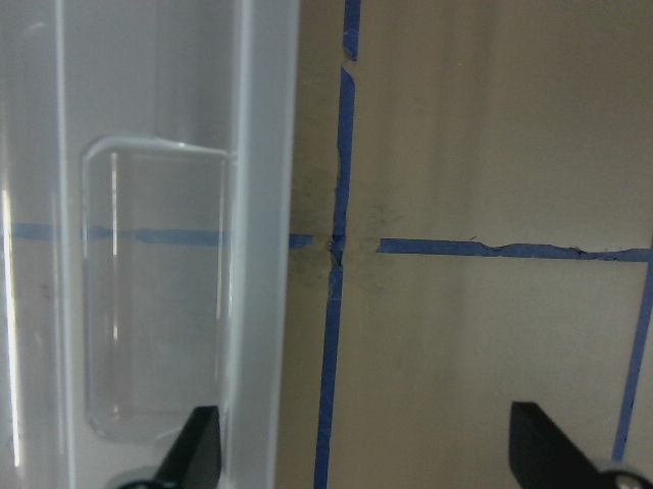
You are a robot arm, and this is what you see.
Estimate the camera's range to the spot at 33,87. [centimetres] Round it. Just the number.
29

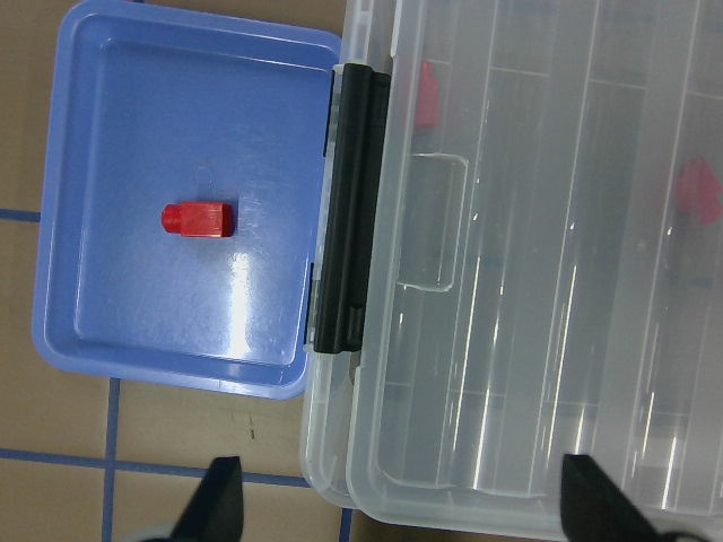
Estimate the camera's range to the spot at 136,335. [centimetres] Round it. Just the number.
50

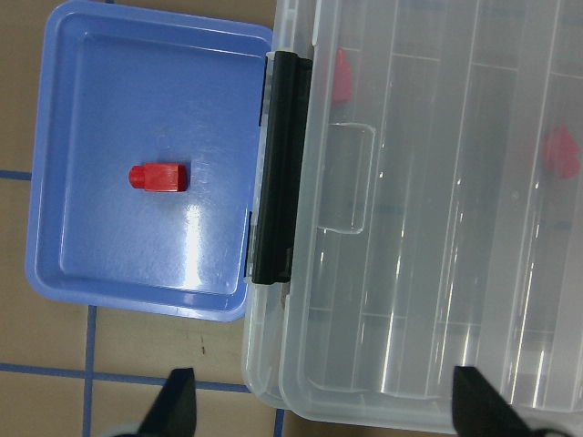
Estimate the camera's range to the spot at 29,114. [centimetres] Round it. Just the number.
48

